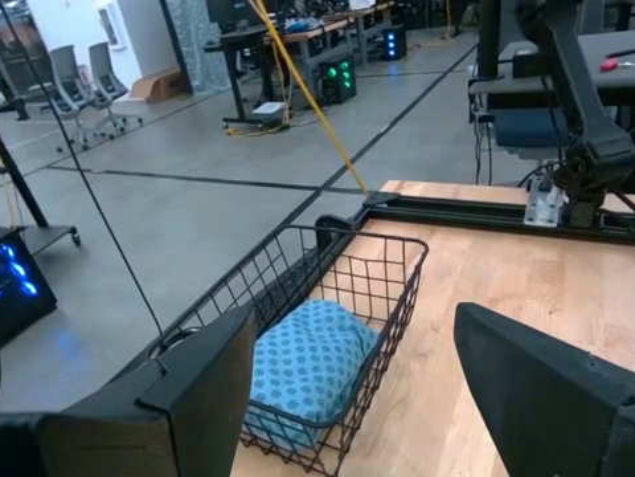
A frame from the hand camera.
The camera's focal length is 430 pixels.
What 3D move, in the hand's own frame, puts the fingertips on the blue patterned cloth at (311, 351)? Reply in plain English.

The gripper-frame move from the fingertips to the blue patterned cloth at (311, 351) is 0.017 meters left, 0.218 meters down and 0.306 meters forward.

